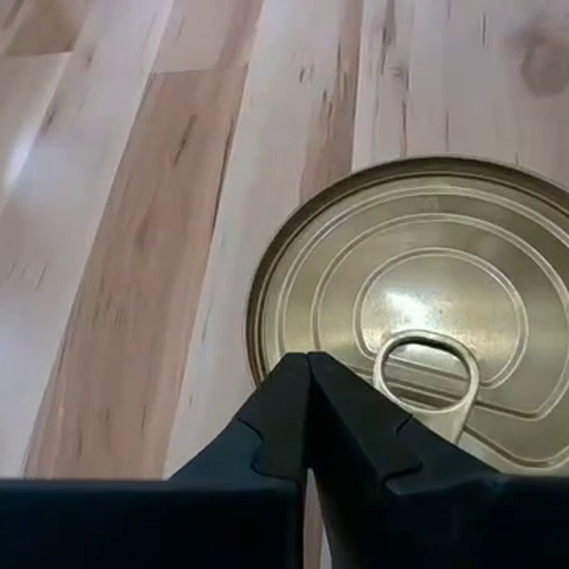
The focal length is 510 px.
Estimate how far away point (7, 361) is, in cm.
16.6
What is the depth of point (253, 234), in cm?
16.9
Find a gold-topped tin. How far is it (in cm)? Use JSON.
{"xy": [444, 245], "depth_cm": 12.5}
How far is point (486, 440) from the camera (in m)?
0.108
